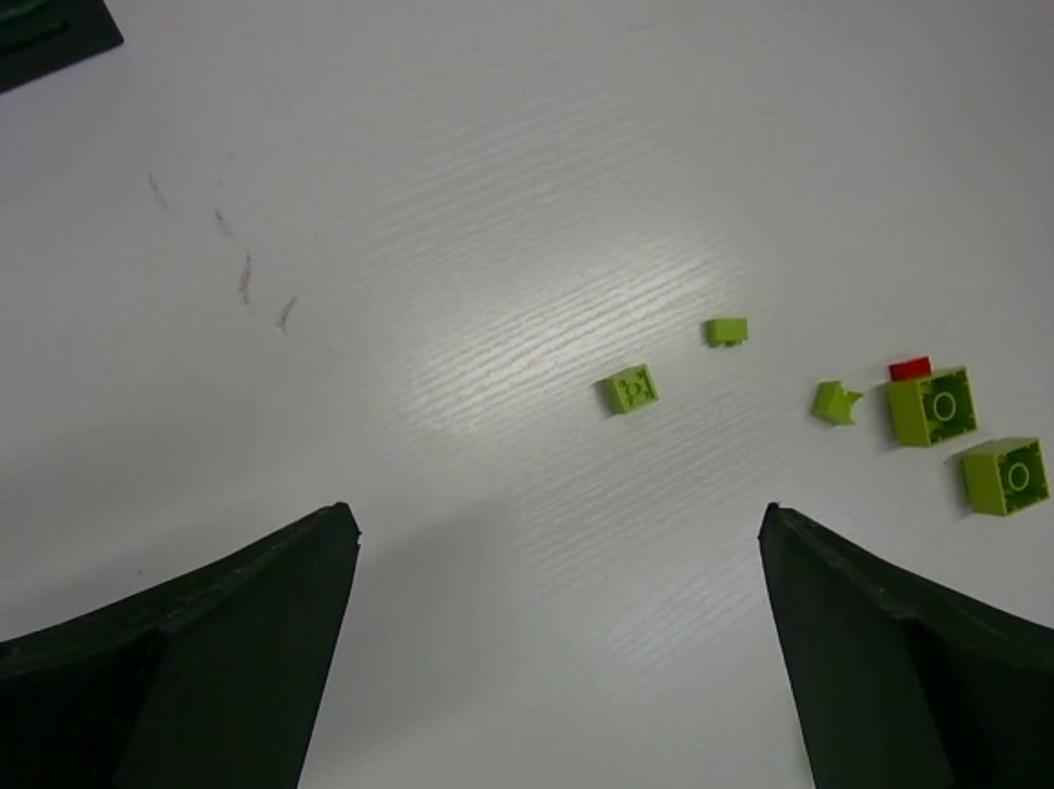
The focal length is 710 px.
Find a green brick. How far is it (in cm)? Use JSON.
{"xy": [1005, 479], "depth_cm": 34.5}
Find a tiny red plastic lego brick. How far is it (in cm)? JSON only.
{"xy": [909, 370], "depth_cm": 34.2}
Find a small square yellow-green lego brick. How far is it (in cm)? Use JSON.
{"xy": [630, 389], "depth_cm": 28.9}
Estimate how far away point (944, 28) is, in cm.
35.7
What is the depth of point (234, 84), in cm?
24.8
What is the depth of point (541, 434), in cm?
28.6
